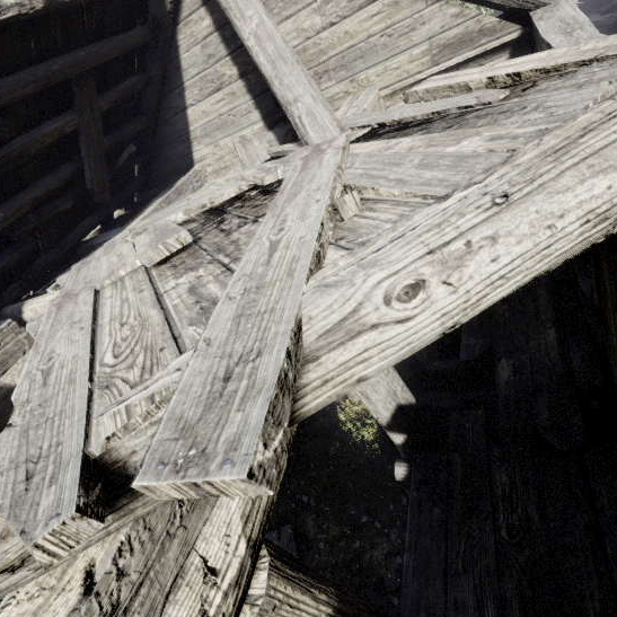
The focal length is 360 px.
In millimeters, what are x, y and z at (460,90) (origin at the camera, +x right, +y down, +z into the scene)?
(1225, -1741, 2980)

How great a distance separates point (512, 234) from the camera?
1.14 meters

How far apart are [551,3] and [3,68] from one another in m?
6.58

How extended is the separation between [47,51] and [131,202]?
159 inches

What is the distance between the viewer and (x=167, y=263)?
2.58 meters

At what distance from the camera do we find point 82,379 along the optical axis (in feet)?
5.00

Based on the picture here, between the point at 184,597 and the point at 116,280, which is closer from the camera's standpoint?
the point at 184,597

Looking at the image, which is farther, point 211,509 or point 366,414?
point 366,414

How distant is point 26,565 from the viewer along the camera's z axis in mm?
1207

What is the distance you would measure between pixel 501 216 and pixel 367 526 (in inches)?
249

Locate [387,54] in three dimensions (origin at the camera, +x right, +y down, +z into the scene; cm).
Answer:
(119, -381, 562)

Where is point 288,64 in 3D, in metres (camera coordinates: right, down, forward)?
(-0.21, -2.52, 3.88)

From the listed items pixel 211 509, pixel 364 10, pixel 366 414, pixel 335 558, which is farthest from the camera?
pixel 366 414

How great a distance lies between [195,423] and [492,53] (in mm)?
6580

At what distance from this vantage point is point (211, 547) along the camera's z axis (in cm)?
161

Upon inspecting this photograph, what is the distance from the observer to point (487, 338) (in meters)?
5.04

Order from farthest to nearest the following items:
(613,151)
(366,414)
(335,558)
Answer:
(366,414), (335,558), (613,151)

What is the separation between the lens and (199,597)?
1494mm

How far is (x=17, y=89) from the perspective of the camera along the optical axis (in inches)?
169

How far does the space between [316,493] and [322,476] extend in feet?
1.05

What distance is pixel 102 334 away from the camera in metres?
1.94

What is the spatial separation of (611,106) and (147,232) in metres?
3.46

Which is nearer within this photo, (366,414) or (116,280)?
(116,280)
